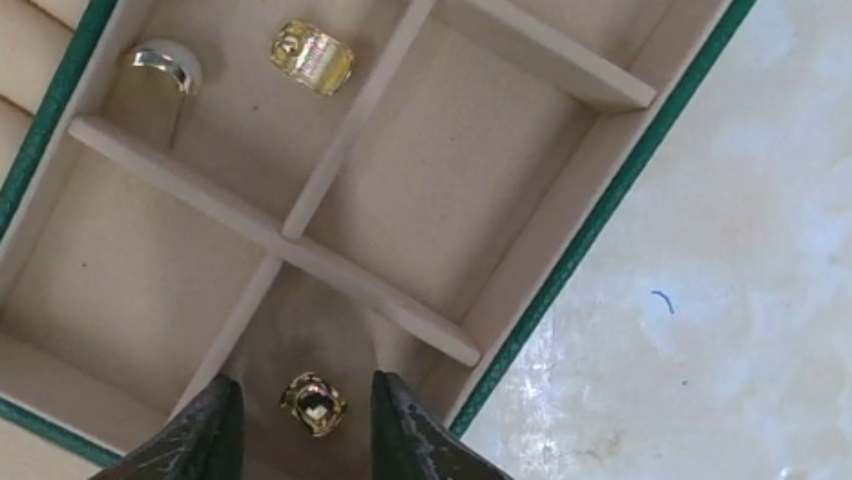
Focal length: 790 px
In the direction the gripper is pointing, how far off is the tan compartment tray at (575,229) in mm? Estimated 11mm.
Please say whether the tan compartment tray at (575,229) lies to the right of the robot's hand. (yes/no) Yes
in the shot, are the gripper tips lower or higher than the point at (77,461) The gripper tips are higher in the shot.
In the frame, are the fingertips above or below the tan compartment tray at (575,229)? In the frame, the fingertips are below the tan compartment tray at (575,229).
